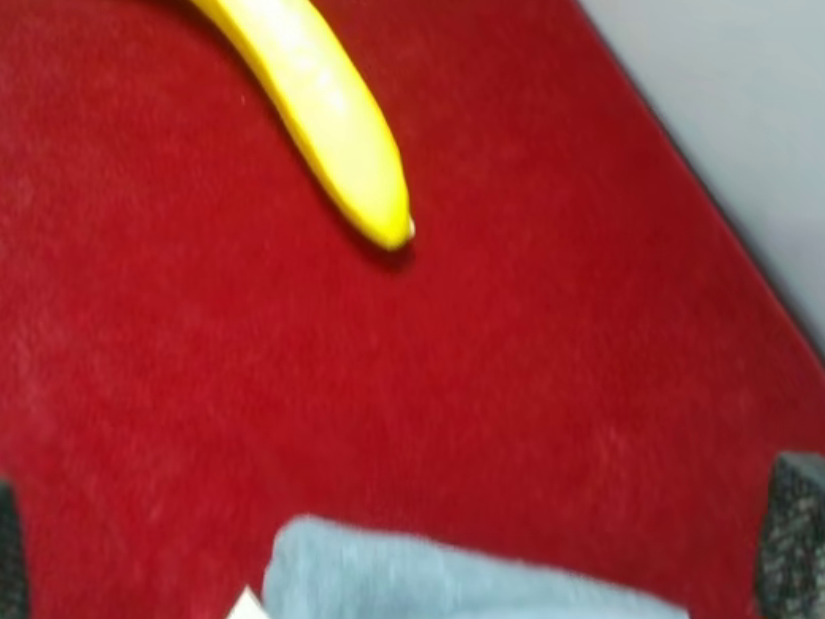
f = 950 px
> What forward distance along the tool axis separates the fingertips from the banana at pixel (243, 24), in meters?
0.257 meters
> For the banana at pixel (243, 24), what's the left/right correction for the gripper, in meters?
left by 0.045 meters
